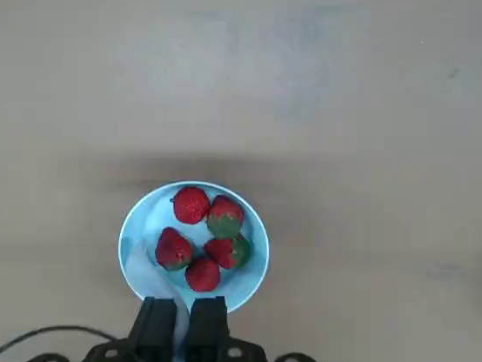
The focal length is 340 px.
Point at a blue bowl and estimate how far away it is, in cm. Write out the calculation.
Pixel: (152, 214)
Edge pixels: (119, 238), (269, 251)
Size in pixels = sqrt((269 - 119)^2 + (251 - 238)^2) = 151 px
Actual size: about 11.8 cm
Depth = focal length * actual size / size in pixels = 340 * 11.8 / 151 = 26.6 cm
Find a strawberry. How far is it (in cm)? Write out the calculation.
Pixel: (173, 252)
Edge pixels: (159, 239), (186, 264)
Size in pixels = sqrt((186 - 159)^2 + (264 - 239)^2) = 37 px
Actual size: about 3.2 cm
Depth = focal length * actual size / size in pixels = 340 * 3.2 / 37 = 29.4 cm
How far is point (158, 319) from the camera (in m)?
0.129
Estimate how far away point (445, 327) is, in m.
0.339
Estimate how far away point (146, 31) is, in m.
0.266
